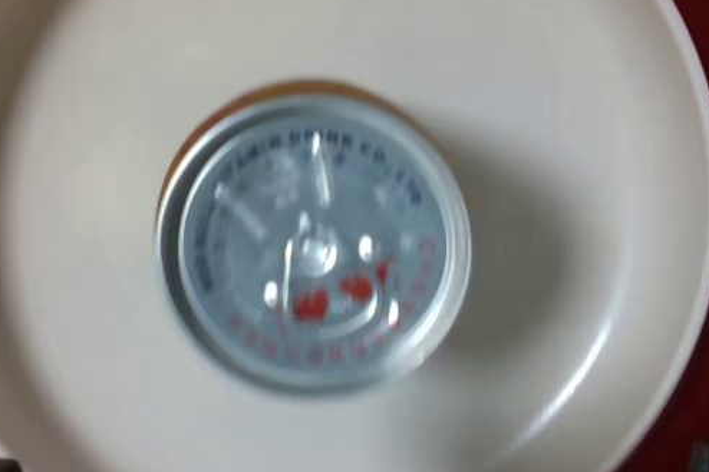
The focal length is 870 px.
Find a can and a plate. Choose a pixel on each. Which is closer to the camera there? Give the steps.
Can: pixel (315, 246), depth ≈ 16.9 cm
Plate: pixel (72, 60), depth ≈ 24.3 cm
Depths: 16.9 < 24.3
Closer: can
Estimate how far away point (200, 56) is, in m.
0.244
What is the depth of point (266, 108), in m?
0.162
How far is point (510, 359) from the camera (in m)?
0.264
